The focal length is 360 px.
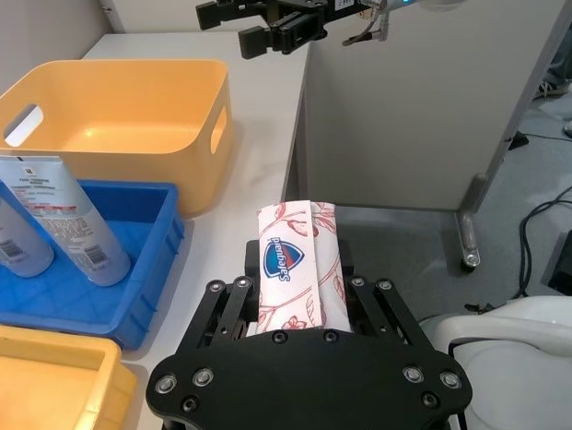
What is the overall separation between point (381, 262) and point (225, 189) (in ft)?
2.79

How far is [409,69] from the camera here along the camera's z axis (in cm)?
86.5

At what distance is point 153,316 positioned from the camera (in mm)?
371

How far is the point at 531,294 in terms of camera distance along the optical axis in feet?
3.67

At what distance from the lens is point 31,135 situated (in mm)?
464

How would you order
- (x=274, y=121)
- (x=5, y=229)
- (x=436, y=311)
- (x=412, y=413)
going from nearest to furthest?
1. (x=412, y=413)
2. (x=5, y=229)
3. (x=274, y=121)
4. (x=436, y=311)

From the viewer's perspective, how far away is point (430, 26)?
788mm

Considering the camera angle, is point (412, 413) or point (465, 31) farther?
point (465, 31)

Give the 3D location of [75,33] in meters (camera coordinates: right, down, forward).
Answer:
(-0.416, -0.357, 0.703)

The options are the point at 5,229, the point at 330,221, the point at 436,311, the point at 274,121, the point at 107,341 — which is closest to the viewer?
the point at 330,221

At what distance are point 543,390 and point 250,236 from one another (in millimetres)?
605

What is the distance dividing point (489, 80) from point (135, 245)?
2.902 feet

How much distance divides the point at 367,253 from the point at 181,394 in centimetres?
118.1

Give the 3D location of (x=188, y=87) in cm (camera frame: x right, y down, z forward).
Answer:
(-13.4, -17.5, 49.4)

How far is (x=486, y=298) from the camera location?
3.654ft

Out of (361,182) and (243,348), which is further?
(361,182)

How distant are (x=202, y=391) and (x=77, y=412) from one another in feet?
0.96

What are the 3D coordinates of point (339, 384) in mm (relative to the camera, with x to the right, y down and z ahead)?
(16, 50, 107)

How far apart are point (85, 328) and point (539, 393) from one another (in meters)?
0.73

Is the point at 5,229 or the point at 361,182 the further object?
the point at 361,182

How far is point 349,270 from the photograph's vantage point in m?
0.16

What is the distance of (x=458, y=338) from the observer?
711 millimetres

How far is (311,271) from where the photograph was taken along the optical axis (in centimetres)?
14.6
